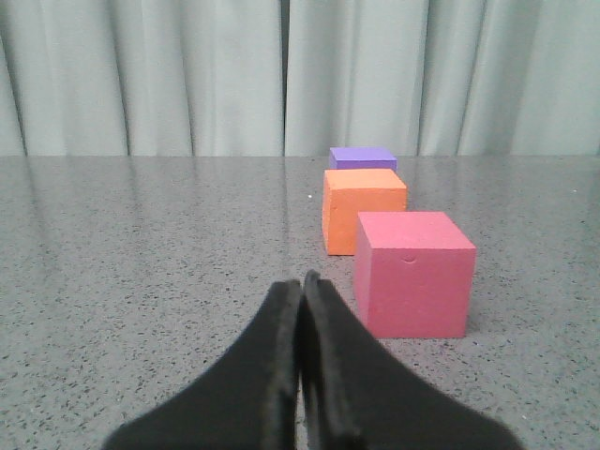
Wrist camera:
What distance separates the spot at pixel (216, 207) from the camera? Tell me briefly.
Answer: The distance from the camera to the spot at pixel (216, 207) is 19.8 in.
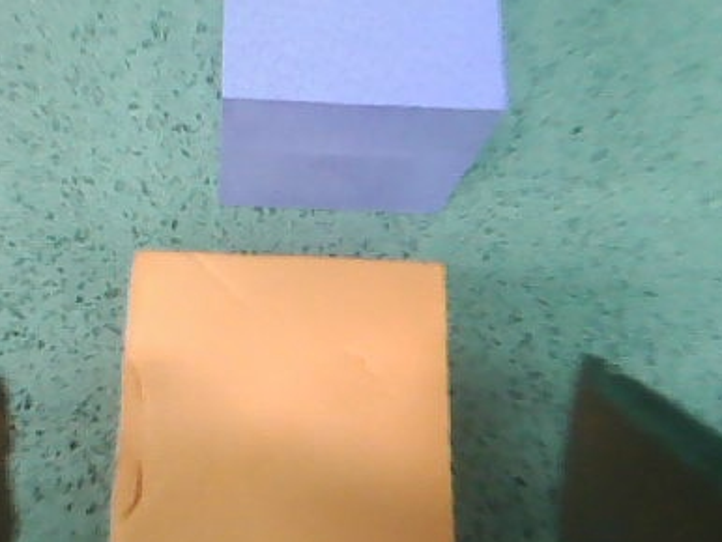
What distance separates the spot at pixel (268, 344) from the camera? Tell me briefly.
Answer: The distance from the camera to the spot at pixel (268, 344) is 6.9 in.
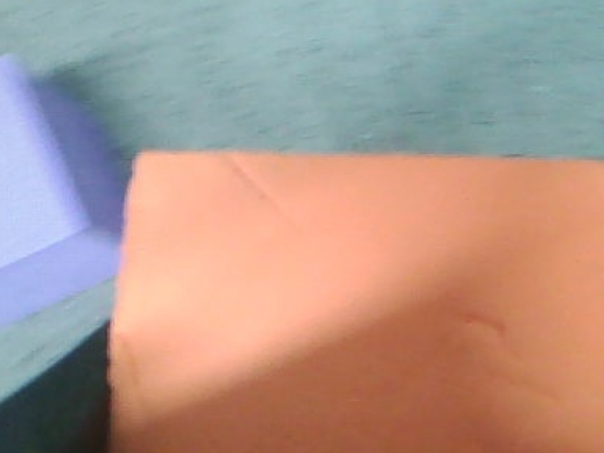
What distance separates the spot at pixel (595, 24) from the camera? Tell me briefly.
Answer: The distance from the camera to the spot at pixel (595, 24) is 10.8 in.
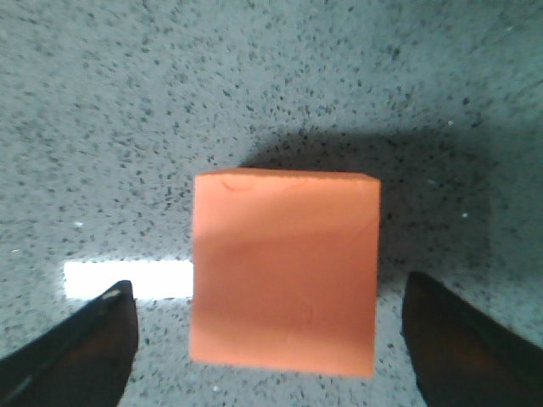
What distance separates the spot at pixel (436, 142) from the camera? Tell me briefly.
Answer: The distance from the camera to the spot at pixel (436, 142) is 7.3 in.
